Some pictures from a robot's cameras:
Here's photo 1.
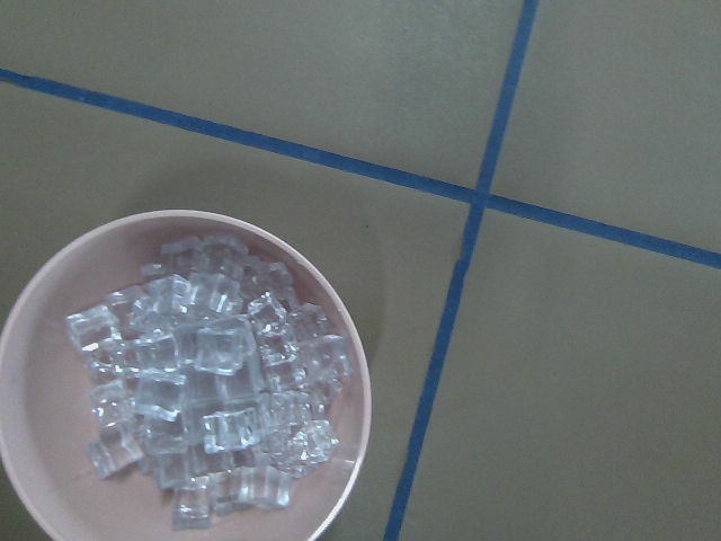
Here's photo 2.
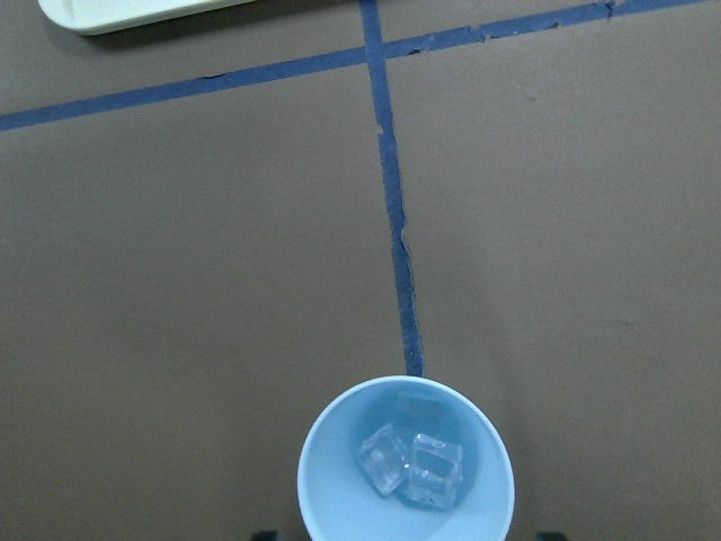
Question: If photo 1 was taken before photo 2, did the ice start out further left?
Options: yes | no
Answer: yes

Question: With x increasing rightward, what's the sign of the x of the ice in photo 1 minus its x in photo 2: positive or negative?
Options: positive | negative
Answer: negative

